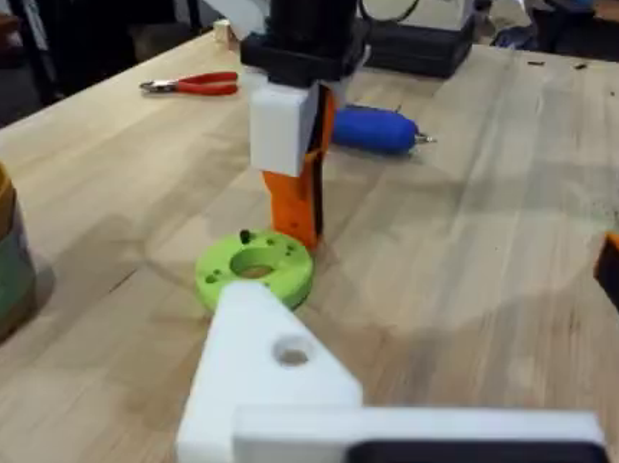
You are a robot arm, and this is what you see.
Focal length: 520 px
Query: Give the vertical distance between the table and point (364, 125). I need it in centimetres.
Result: 3.5 centimeters
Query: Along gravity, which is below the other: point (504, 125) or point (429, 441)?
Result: Point (504, 125)
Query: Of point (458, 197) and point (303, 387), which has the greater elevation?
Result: Point (303, 387)
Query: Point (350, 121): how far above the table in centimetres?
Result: 3.5 centimeters
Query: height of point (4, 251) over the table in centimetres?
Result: 6.7 centimeters
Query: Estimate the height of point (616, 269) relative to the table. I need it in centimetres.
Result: 16.9 centimeters
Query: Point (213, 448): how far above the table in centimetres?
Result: 19.7 centimeters
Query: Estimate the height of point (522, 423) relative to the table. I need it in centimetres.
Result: 21.0 centimeters
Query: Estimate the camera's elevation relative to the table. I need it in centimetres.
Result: 28.4 centimeters
